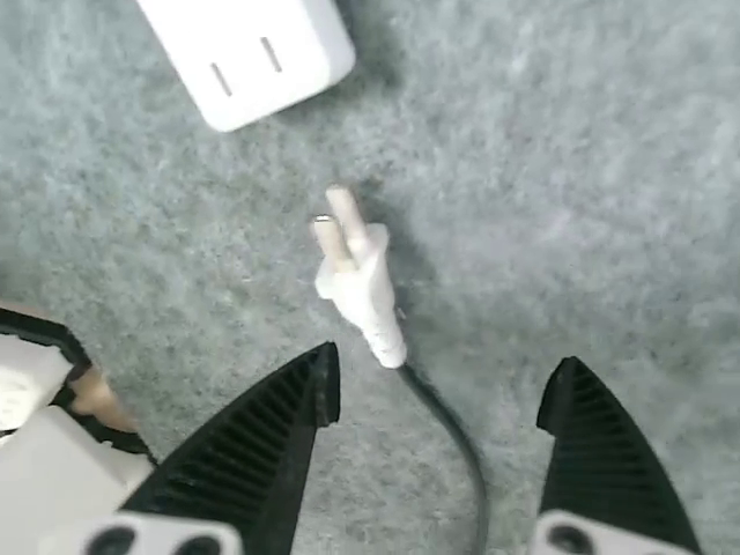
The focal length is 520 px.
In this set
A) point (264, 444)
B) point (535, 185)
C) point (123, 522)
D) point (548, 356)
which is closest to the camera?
point (123, 522)

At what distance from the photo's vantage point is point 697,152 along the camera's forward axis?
4.13 inches

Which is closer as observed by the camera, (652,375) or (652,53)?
(652,53)

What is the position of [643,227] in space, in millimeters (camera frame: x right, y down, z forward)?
(58, -11, 116)

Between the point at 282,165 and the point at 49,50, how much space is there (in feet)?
0.201

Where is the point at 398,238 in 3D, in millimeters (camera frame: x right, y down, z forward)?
(5, -10, 130)

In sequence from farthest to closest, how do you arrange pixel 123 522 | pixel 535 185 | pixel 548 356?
pixel 548 356, pixel 535 185, pixel 123 522

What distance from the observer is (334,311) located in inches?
5.77

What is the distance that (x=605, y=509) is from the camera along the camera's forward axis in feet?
0.264

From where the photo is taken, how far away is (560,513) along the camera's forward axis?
76mm

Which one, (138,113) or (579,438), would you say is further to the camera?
(138,113)

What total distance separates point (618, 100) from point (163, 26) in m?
0.088

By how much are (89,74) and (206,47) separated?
48mm

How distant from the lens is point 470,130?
0.112m

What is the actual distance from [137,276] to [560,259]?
0.120m

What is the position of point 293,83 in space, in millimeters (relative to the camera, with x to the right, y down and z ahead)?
(-16, -36, 97)

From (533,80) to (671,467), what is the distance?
11.8 centimetres

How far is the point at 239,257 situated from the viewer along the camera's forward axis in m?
0.144

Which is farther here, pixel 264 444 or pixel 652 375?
pixel 652 375

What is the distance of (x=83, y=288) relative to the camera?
6.43 inches

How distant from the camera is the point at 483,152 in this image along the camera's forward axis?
0.114 m

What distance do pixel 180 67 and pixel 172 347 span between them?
0.321 ft

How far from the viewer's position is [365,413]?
16.6 centimetres
